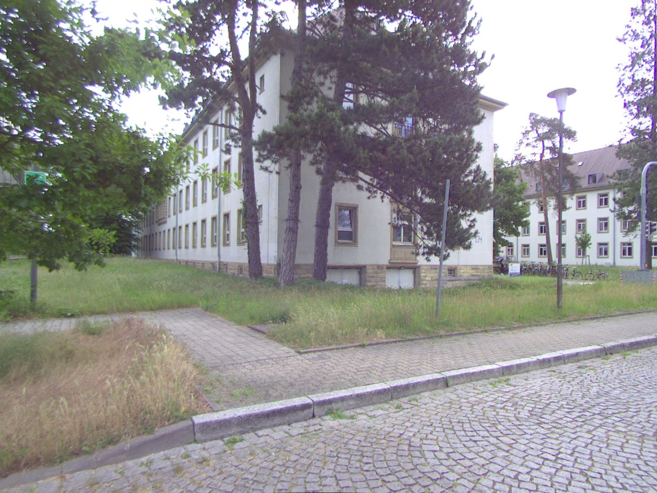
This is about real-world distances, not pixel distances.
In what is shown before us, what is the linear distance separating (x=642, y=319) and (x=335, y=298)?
288 inches

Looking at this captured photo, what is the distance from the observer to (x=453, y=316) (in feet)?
27.7

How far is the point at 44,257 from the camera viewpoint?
5.72 metres

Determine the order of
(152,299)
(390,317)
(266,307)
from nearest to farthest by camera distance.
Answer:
(390,317)
(266,307)
(152,299)

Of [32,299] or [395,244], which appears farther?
[395,244]

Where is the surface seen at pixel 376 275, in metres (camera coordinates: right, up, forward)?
(2.77, -1.64, 23.46)

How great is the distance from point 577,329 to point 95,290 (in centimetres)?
1212

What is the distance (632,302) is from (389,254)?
13.3 m

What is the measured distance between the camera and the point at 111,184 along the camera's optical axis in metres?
5.55

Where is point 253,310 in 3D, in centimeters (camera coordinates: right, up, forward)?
(-156, -127, 832)

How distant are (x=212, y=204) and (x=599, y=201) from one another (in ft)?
186

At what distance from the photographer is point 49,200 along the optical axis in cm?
425

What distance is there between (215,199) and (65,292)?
19854mm

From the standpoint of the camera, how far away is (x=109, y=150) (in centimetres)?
510

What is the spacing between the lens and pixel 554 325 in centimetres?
852

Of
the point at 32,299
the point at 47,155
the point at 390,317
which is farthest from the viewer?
the point at 32,299

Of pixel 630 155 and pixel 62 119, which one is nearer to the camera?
pixel 62 119

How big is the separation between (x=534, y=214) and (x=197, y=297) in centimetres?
6885

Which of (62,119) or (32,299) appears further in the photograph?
(32,299)

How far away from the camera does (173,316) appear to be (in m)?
8.94

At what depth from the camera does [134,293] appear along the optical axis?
37.2 feet

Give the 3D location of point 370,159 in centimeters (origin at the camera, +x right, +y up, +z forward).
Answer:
(124, 243, 1185)

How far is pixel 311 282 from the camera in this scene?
13.3m
